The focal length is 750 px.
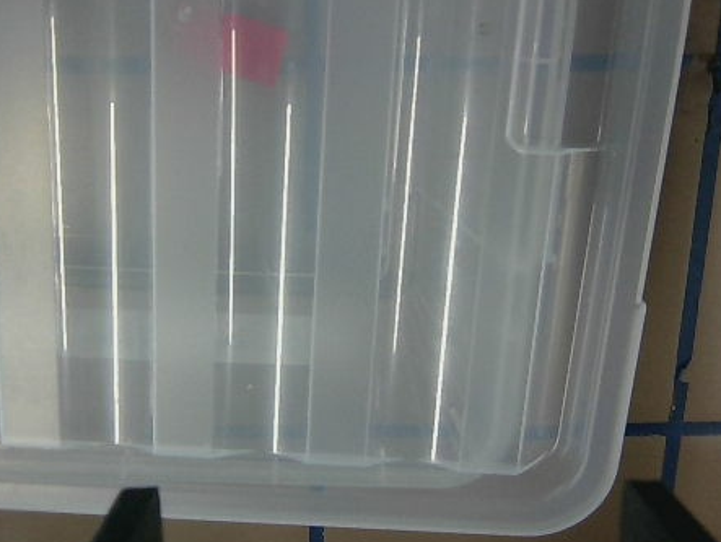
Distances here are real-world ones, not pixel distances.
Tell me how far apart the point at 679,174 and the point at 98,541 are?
42.0 centimetres

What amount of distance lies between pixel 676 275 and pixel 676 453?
0.409ft

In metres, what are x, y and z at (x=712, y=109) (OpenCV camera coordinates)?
(0.208, -0.096, 0.446)

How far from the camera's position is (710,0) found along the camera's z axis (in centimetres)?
42.8

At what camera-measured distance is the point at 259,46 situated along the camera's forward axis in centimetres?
40.0

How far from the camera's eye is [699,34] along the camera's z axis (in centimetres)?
43.3

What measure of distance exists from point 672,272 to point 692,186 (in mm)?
55

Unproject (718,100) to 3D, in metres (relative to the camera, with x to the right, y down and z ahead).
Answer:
(0.211, -0.101, 0.444)

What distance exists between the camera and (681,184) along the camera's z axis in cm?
45.9

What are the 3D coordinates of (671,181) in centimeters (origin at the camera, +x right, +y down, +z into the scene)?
(18.8, -5.4, 45.8)

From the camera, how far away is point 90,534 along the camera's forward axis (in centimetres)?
51.7

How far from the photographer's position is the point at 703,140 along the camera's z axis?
17.78 inches

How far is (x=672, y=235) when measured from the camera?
469mm

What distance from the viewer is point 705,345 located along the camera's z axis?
1.614ft

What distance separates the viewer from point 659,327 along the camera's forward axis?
48.7 centimetres

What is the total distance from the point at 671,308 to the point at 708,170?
0.089 metres
